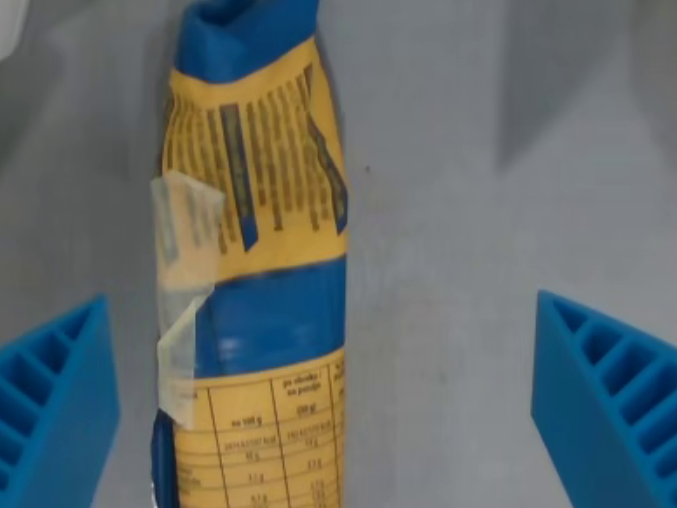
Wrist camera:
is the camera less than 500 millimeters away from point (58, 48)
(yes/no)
Yes.

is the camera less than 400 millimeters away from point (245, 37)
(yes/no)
Yes.

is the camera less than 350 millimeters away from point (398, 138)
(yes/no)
Yes.

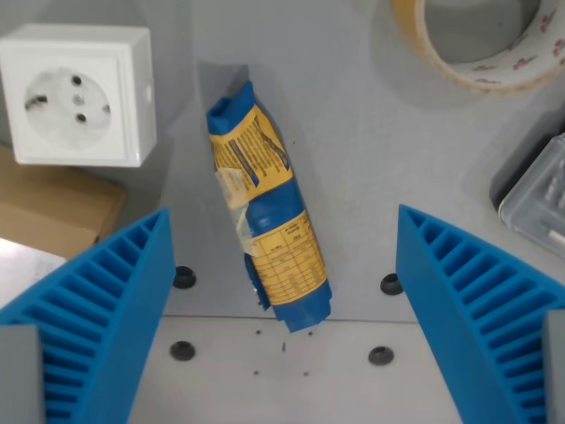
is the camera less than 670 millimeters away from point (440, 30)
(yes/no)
Yes.

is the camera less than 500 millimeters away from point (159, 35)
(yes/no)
Yes.

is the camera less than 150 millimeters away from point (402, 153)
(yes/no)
No.

